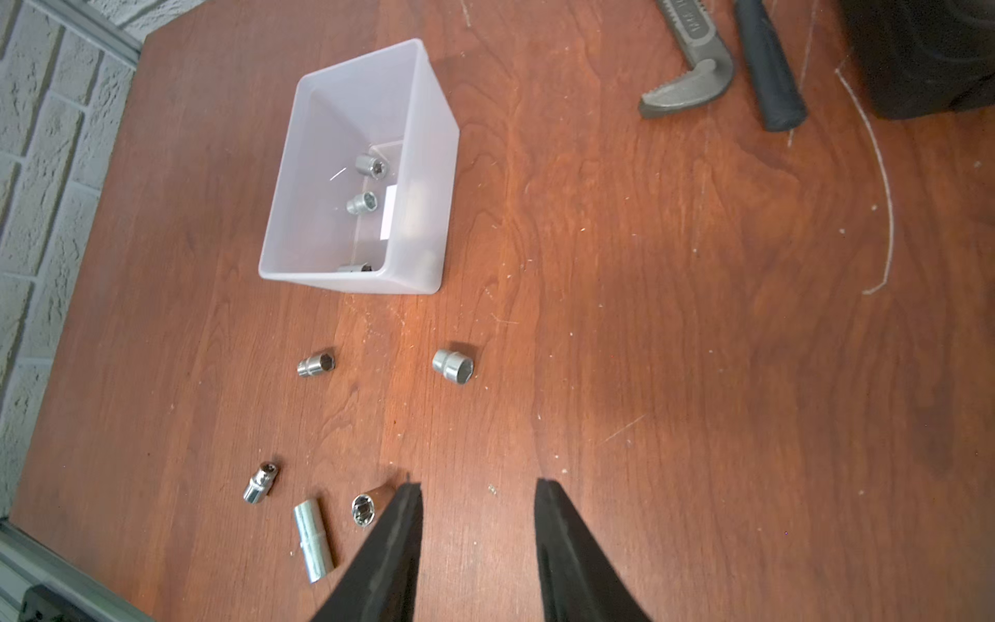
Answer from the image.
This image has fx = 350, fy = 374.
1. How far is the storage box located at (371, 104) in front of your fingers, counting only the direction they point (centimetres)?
24.9cm or so.
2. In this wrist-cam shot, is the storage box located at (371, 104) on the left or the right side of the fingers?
Easy: left.
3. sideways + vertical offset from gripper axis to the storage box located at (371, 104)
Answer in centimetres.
Move 8.9cm to the left and 9.7cm up.
